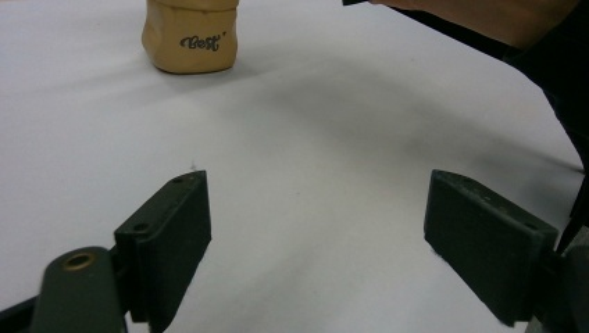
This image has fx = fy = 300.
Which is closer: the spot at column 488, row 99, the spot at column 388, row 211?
the spot at column 388, row 211
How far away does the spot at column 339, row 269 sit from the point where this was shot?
16.9 cm
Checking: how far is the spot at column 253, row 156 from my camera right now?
21.9 cm
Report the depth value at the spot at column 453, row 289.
17.5 cm
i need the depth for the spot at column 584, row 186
27.4 cm
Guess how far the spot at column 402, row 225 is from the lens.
20.1 cm
